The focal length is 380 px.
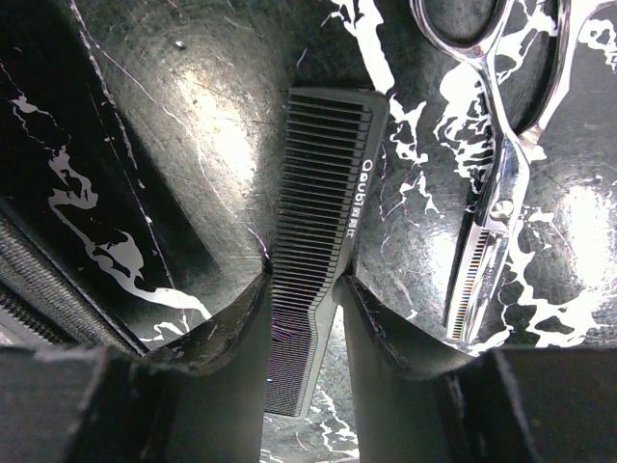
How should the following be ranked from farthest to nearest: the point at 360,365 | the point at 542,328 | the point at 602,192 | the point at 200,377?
the point at 542,328 → the point at 602,192 → the point at 360,365 → the point at 200,377

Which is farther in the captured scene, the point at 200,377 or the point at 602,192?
the point at 602,192

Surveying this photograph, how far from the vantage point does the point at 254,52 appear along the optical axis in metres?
0.101

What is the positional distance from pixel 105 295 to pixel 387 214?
0.408 feet

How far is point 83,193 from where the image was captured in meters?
0.131

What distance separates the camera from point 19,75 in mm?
107

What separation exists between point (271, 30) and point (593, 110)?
0.093 meters

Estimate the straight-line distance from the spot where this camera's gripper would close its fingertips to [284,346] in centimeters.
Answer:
4.4

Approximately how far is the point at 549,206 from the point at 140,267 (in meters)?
0.153

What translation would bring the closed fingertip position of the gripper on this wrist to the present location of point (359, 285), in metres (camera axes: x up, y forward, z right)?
(0.002, -0.019, 0.018)

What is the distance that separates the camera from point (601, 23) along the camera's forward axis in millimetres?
93

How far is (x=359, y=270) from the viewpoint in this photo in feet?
0.481

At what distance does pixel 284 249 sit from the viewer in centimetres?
14.2

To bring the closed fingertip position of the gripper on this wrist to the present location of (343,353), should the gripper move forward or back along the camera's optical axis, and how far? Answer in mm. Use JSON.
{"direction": "forward", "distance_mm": 31}

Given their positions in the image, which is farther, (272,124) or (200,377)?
(272,124)

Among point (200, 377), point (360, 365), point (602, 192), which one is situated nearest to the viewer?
point (200, 377)

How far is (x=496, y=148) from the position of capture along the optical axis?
0.355 ft

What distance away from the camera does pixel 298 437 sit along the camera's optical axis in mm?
236

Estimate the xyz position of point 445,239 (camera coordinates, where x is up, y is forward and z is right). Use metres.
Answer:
(-0.001, 0.136, 0.048)

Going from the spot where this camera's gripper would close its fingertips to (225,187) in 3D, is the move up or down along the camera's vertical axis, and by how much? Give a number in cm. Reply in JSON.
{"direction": "up", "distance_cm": 3.6}

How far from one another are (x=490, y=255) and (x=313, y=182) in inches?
2.65

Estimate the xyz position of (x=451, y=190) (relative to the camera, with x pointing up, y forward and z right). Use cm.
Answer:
(1.5, 12.4, 4.6)

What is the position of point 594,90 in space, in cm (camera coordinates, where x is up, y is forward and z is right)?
(4.0, 10.3, 7.8)

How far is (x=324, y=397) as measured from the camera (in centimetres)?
20.5

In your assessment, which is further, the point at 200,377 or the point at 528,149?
the point at 528,149
